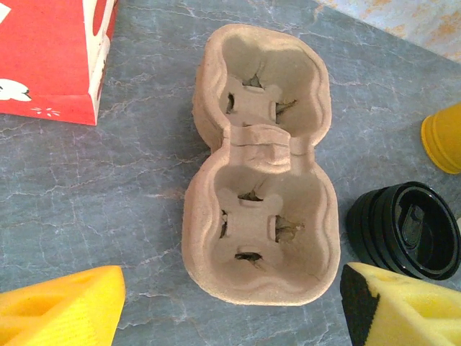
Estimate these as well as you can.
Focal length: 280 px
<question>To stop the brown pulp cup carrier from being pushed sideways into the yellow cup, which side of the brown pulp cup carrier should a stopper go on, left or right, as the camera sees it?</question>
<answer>Right</answer>
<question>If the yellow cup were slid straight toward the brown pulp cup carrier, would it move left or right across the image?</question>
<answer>Left</answer>
